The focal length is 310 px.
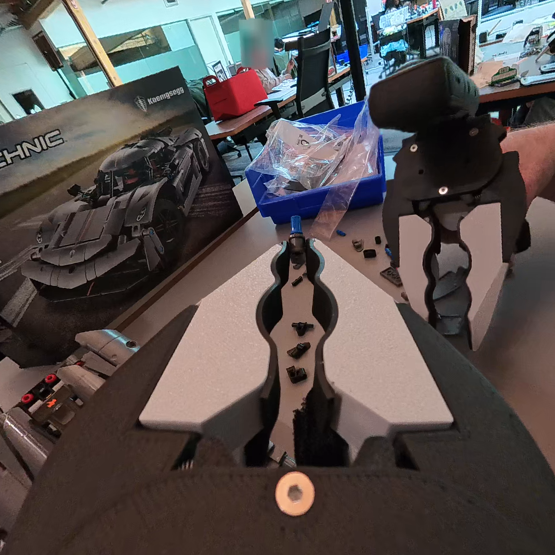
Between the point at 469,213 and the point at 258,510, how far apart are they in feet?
0.740

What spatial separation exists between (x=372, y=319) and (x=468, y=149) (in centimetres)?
18.8

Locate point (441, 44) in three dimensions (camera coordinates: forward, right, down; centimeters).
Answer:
(158.9, 86.7, -122.5)

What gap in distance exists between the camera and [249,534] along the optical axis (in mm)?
45

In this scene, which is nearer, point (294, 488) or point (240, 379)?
point (294, 488)

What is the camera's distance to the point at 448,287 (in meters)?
0.301

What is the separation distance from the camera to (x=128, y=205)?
466 mm

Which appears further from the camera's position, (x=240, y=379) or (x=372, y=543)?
(x=240, y=379)

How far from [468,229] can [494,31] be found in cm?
304.7

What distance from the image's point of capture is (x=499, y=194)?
198mm

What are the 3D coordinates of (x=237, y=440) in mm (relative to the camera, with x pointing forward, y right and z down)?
(71, -9, 37)

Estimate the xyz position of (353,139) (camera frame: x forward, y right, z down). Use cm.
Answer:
(51.3, 12.9, -22.9)

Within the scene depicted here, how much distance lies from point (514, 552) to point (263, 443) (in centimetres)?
21.1

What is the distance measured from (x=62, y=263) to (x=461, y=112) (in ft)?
1.510

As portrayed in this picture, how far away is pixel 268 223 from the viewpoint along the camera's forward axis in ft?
1.849

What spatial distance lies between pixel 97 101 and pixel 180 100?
0.124 metres

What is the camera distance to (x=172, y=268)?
535 mm

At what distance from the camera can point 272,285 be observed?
104 millimetres

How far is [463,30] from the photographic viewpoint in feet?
4.330

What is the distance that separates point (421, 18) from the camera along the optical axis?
4.713m
